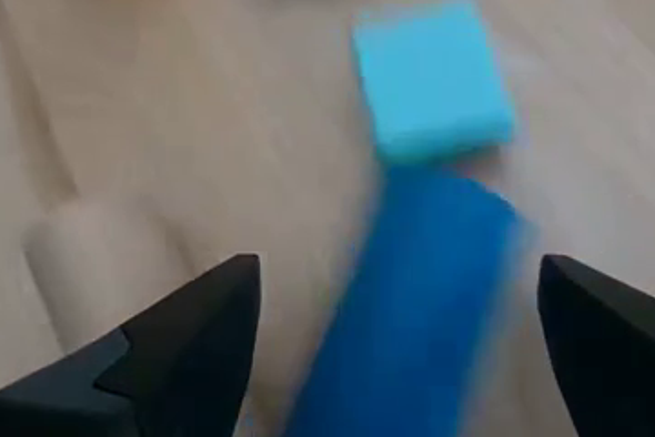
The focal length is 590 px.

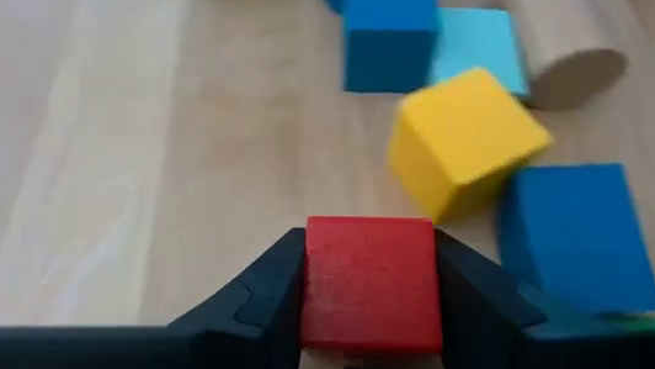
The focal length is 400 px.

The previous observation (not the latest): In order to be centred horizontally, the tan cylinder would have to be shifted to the right.
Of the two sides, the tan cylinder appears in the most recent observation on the right.
